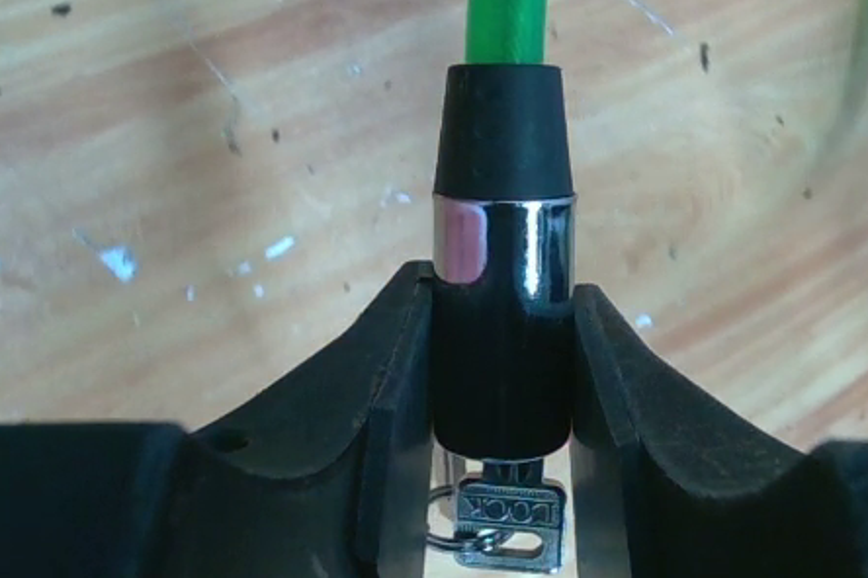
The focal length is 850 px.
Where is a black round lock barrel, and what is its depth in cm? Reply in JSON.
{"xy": [503, 133], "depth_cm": 11.9}
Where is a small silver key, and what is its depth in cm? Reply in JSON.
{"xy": [511, 516], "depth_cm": 12.6}
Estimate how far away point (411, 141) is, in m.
0.249
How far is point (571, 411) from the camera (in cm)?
12.6
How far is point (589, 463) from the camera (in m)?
0.100
